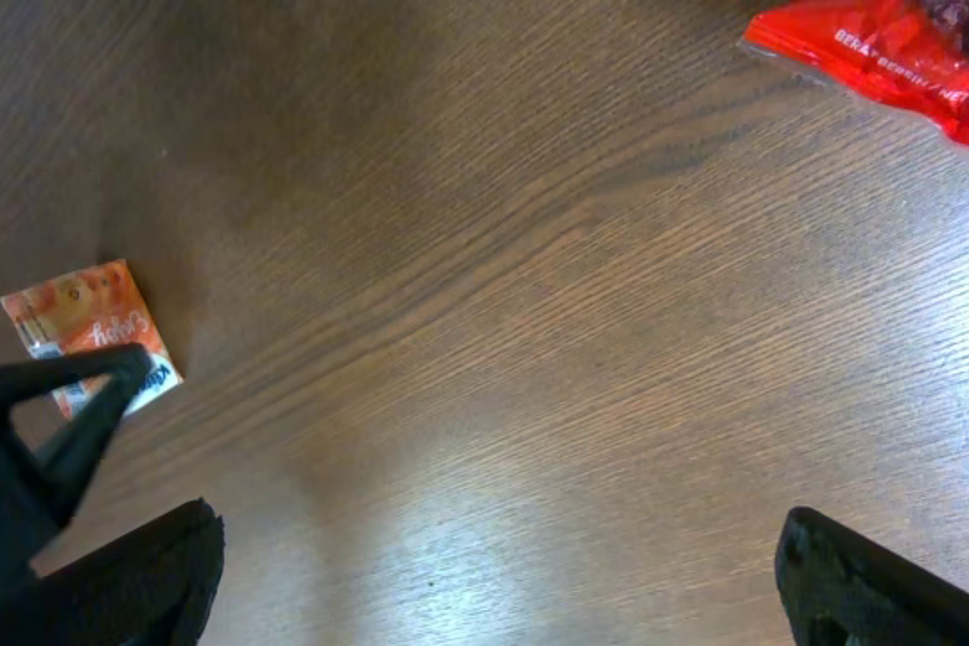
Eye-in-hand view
### lateral offset of the red snack packet located at x=966, y=61 from the gripper fingers?
Right by 106 mm.

### I need the approach-axis distance from the fingertips to the red snack packet located at x=966, y=61.
~73 mm.

